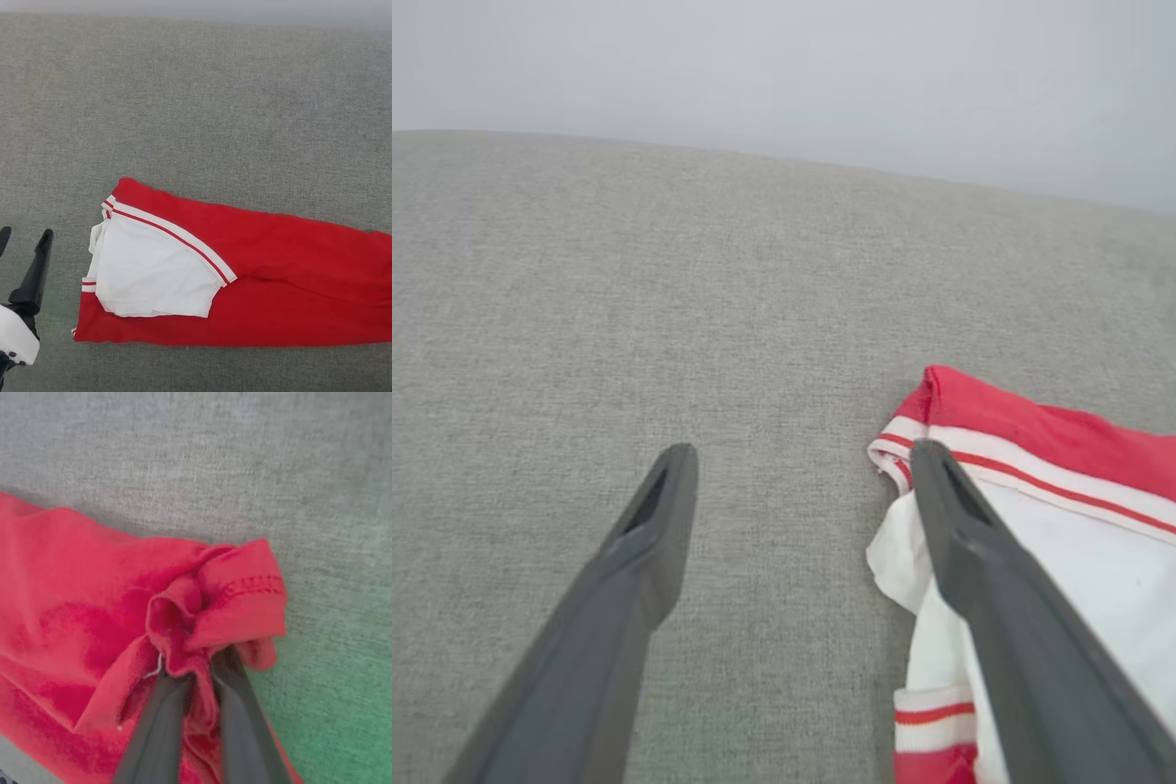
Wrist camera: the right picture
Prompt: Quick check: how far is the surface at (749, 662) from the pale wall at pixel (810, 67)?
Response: 19.2 in or so.

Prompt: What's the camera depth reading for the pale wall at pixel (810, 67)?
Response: It's about 18.5 in away.

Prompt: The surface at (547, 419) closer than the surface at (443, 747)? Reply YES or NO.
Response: NO

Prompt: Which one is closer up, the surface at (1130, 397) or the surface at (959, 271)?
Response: Closer: the surface at (1130, 397)

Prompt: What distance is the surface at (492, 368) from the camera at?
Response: It's roughly 9.0 in from the lens.

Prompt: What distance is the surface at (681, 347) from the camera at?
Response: The surface at (681, 347) sits about 9.5 in away.

